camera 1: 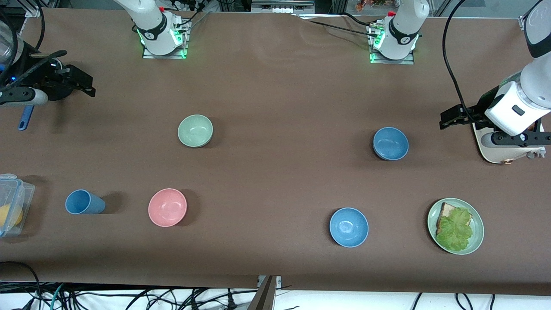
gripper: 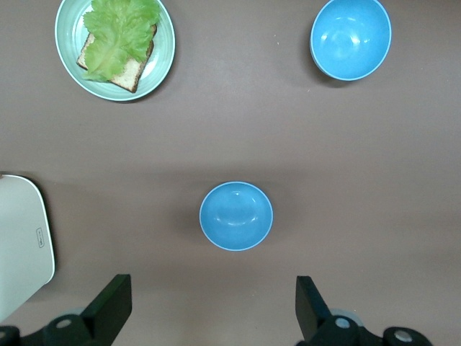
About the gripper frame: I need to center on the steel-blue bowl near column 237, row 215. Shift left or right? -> Right.
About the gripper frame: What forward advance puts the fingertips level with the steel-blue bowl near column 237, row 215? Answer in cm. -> 38.8 cm.
